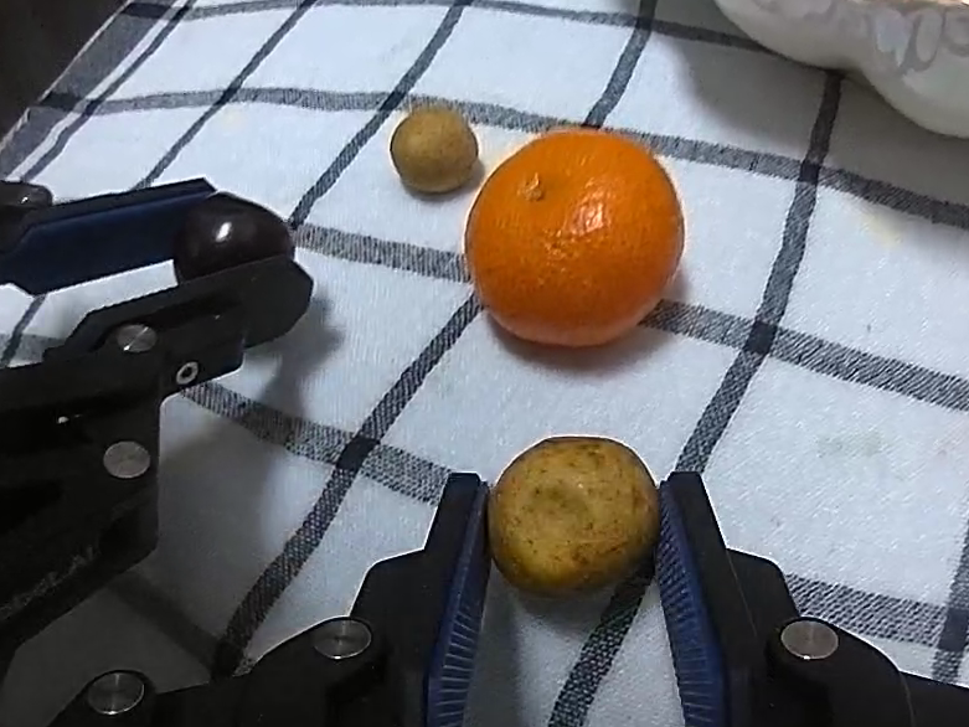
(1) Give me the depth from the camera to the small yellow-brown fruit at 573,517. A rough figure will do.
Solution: 0.11 m
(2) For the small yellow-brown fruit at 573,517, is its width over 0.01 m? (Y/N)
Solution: Y
